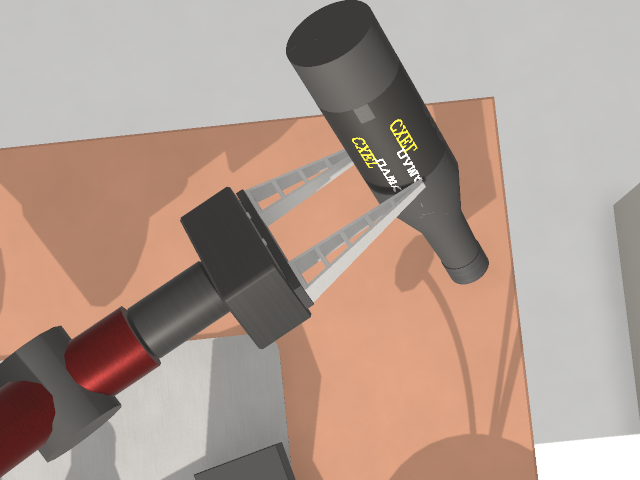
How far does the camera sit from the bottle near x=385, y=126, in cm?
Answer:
95.3 cm from the camera.
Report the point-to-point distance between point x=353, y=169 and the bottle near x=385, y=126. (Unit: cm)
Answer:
It comes to 17.2 cm.
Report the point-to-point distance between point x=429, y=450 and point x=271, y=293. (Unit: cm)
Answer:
approx 21.0 cm
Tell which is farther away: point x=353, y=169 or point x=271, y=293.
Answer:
That's point x=353, y=169.
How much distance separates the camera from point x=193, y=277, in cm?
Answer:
The depth is 99.6 cm.
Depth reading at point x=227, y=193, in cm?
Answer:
102.6 cm from the camera.
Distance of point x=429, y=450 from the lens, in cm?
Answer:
It's 109.8 cm away.
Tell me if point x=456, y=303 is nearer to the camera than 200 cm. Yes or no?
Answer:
Yes.
